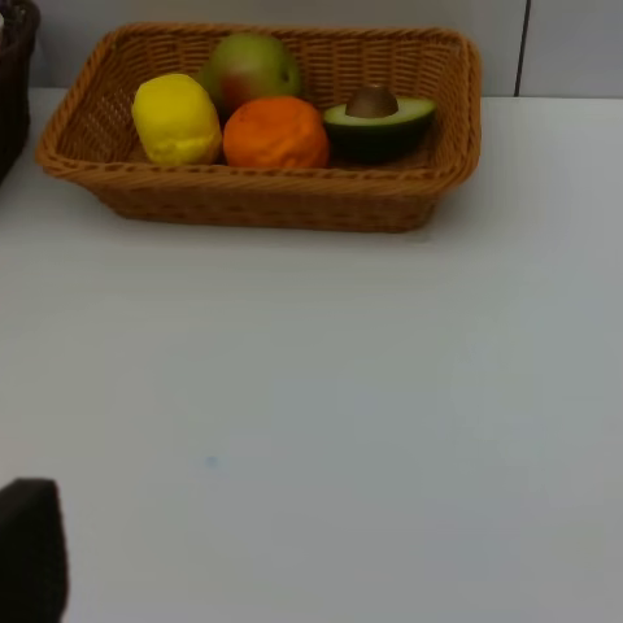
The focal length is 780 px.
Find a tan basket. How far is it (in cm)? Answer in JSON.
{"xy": [87, 148], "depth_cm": 56.8}
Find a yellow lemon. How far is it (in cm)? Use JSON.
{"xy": [174, 110], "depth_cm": 54.7}
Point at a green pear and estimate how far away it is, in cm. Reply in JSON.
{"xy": [252, 65], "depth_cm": 56.8}
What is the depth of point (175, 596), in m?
0.388
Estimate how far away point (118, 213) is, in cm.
56.9
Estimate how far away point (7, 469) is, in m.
0.442
